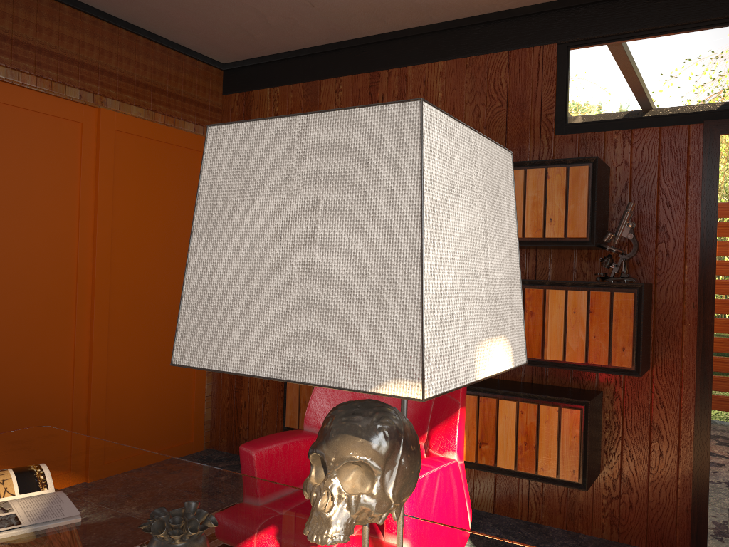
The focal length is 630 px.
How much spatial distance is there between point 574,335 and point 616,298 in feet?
0.78

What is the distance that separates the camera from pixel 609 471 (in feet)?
9.69

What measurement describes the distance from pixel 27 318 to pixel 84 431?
721mm

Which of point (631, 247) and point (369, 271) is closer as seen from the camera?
point (369, 271)

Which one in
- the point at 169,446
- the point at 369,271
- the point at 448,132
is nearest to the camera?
the point at 369,271

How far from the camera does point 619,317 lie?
8.69ft

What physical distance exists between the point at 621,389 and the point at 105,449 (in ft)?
7.30

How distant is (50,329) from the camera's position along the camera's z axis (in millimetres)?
3284

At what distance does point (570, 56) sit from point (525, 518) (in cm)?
230

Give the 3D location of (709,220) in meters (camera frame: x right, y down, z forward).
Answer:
(1.51, -0.23, 2.76)

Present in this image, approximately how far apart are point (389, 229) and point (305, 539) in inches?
38.5

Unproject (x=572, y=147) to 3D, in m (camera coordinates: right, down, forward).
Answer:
(1.01, -0.61, 3.07)

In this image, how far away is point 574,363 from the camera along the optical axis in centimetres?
276

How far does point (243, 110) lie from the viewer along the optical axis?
4.15 metres

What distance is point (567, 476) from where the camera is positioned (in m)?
2.74

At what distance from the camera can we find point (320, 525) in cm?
71

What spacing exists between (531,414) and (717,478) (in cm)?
196

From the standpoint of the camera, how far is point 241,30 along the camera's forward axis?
3627 mm

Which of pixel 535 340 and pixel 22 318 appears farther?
pixel 22 318

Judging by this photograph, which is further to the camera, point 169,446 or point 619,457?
point 169,446

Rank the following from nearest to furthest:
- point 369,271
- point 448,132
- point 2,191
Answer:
point 369,271, point 448,132, point 2,191

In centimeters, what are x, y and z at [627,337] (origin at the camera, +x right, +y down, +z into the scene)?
(110, 27, 263)

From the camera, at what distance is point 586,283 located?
2.73m
